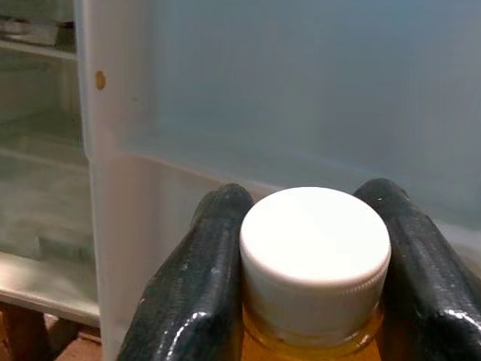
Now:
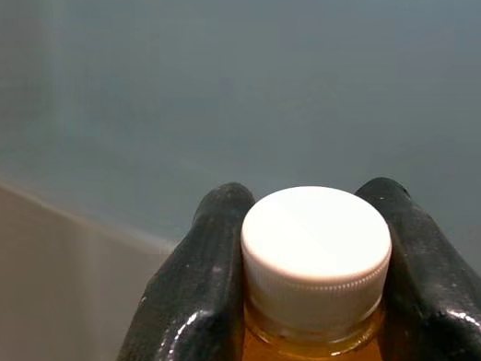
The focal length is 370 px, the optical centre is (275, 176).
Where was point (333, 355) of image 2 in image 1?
moved
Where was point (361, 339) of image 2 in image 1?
on the gripper
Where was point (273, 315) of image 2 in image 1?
on the gripper
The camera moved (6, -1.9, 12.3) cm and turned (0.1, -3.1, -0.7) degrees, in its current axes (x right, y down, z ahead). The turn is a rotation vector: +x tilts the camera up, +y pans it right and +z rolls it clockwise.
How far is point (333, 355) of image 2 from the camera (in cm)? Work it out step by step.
Match in image 1: it moved, so can't triangulate
Estimated depth ~ 6.5 cm
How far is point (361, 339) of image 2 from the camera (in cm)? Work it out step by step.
Match in image 1: it moves with the camera, so can't triangulate
Estimated depth ~ 6.6 cm
